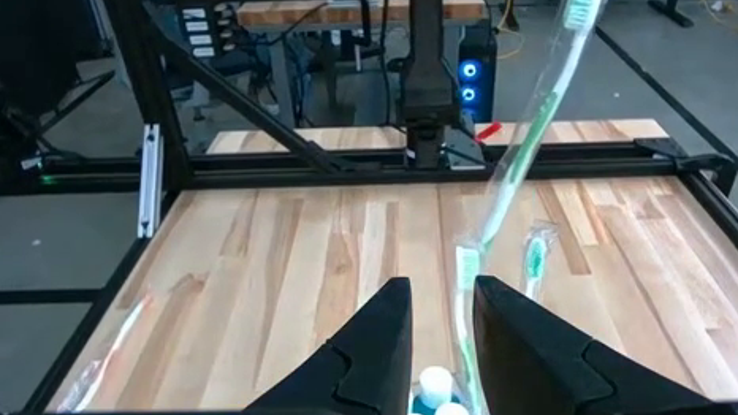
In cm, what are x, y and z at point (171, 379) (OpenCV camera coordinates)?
(-18.5, 16.2, 49.2)

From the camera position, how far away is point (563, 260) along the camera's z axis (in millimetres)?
587

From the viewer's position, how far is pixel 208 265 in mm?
628

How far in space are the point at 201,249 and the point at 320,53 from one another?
2.447 meters

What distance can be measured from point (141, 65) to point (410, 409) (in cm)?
54.3

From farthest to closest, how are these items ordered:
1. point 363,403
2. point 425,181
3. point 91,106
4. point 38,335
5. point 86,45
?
point 86,45, point 91,106, point 38,335, point 425,181, point 363,403

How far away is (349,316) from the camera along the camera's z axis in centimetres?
54.2

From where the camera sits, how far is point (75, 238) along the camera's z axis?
2155mm

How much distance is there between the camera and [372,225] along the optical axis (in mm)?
671

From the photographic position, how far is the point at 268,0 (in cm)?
170.3

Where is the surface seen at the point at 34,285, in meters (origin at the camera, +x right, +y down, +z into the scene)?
(-1.208, 0.285, 1.922)

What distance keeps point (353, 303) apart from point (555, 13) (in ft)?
14.679

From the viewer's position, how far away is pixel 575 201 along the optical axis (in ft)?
2.233

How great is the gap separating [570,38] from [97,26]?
406.5cm

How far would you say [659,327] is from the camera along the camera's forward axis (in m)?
0.494

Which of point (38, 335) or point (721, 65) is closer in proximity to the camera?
point (38, 335)

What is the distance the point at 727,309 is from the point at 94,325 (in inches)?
26.14

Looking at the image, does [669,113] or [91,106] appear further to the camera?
[91,106]

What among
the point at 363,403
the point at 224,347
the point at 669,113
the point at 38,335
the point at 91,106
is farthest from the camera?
the point at 91,106

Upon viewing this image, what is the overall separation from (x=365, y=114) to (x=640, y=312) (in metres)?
2.255

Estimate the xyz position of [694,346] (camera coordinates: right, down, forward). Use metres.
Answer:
(0.314, 0.134, 0.471)

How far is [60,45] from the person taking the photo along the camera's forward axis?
337.7cm

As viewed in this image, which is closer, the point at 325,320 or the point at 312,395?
the point at 312,395
